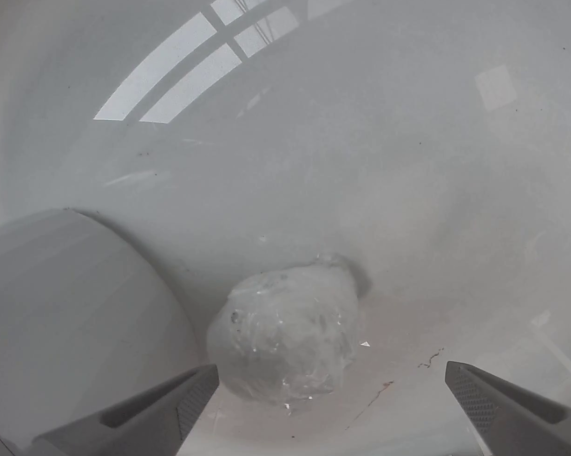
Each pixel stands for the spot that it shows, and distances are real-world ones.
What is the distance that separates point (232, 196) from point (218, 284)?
0.185ft

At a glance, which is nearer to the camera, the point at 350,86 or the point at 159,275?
the point at 350,86

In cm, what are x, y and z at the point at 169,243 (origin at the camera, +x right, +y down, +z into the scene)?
(-7.1, 0.8, 14.2)

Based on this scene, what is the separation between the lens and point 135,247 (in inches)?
5.70

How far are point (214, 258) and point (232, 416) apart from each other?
0.587 ft

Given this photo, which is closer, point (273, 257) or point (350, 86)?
point (350, 86)

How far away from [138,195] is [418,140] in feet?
0.520

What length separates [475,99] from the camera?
97 millimetres

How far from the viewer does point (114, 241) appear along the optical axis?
5.19 inches

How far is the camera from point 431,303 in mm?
141

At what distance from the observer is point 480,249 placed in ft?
0.410

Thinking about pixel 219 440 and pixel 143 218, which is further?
pixel 219 440

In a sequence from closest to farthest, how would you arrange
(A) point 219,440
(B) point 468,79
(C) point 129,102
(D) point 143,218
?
1. (B) point 468,79
2. (C) point 129,102
3. (D) point 143,218
4. (A) point 219,440

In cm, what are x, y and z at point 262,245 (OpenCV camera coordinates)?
(-1.3, 1.0, 13.7)

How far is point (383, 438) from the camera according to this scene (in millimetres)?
211

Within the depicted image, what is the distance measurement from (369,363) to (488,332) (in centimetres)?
11.1

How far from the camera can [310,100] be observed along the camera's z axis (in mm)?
110

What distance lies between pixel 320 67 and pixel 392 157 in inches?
2.26

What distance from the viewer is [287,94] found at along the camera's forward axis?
0.110 meters

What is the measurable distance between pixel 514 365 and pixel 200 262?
0.327m

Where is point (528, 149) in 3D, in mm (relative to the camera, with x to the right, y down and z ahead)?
(148, -55, 100)

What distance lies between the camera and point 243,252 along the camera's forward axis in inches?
5.49

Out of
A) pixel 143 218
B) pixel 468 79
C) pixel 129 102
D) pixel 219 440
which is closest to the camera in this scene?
pixel 468 79
